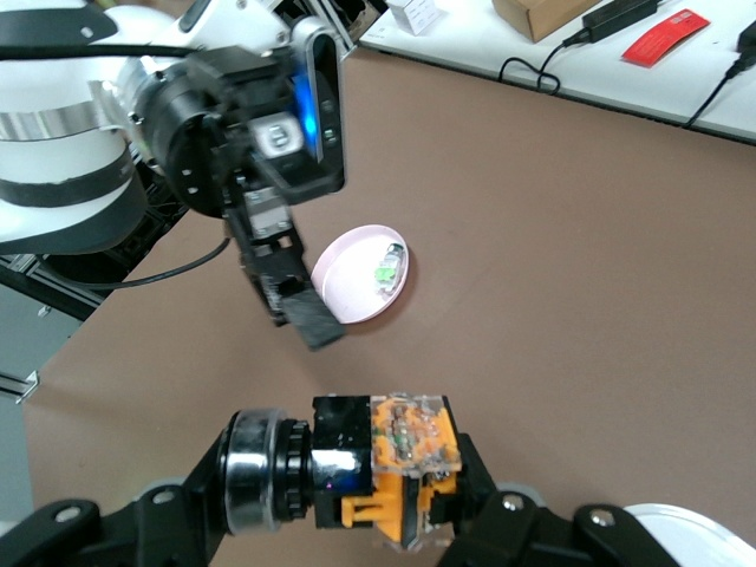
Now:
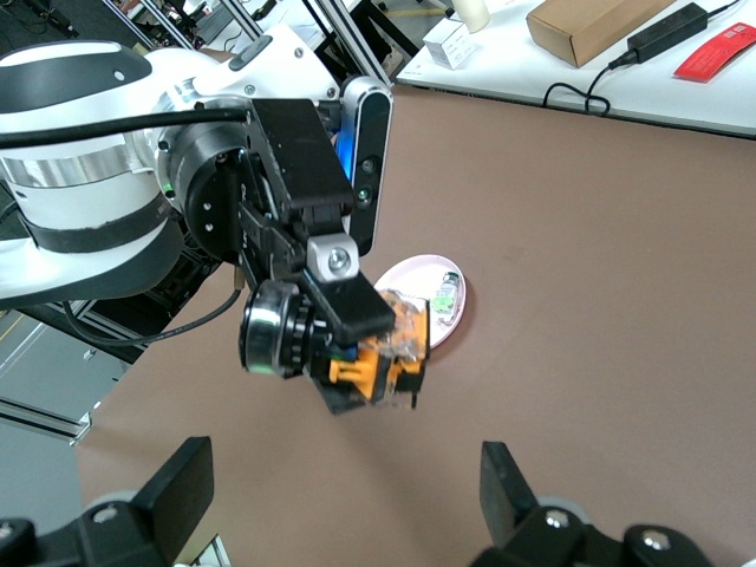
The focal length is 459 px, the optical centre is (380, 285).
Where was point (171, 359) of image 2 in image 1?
[122, 320]
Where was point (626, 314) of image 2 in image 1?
[553, 291]
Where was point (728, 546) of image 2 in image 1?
[613, 500]
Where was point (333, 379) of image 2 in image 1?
moved
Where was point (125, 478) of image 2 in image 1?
[73, 437]
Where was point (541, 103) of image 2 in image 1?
[497, 77]
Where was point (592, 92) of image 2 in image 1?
[545, 69]
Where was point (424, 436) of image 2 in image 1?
hidden
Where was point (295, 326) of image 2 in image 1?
moved
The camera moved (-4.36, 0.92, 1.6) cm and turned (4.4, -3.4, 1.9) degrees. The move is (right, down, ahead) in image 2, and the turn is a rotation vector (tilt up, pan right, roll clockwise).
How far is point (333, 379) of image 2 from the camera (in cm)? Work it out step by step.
In image 1: it moved, so can't triangulate
Depth ~ 19.4 cm
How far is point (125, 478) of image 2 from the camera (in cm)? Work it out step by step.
In image 1: (73, 437)
Lens distortion: small
With the camera's turn undone = (73, 437) rotated by (-4.4, 3.4, -1.9) degrees = (108, 480)
Parallax in x = 108 - 125 = -17 px
Pixels from centre = 108 - 380 = -272 px
Depth = (focal length * move right - pixels from centre * move ahead) / parallax = (459 * (-4.36) - (-272) * 1.6) / (-17) = (-2001.24 - (-435.2)) / (-17) = -1566.04 / (-17) = 92.1 cm
